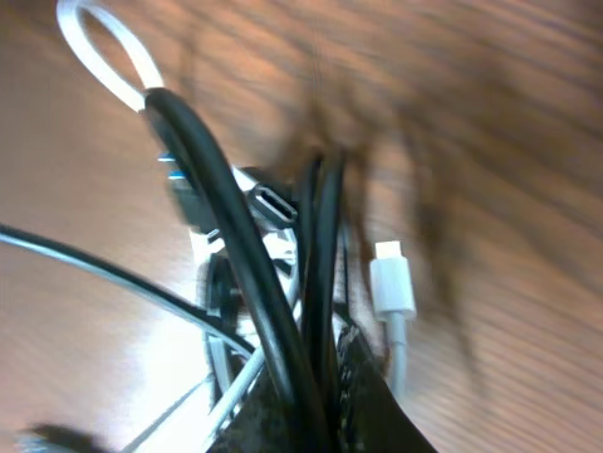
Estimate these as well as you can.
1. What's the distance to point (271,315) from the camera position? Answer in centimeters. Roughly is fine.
Somewhere near 7 centimeters.
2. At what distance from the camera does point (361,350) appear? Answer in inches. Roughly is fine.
It's about 3 inches away.
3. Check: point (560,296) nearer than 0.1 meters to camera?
no
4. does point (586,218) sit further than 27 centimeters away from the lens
no
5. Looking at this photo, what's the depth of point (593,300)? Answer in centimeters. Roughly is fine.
About 15 centimeters from the camera.
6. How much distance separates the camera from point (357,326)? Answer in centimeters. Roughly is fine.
17 centimeters.
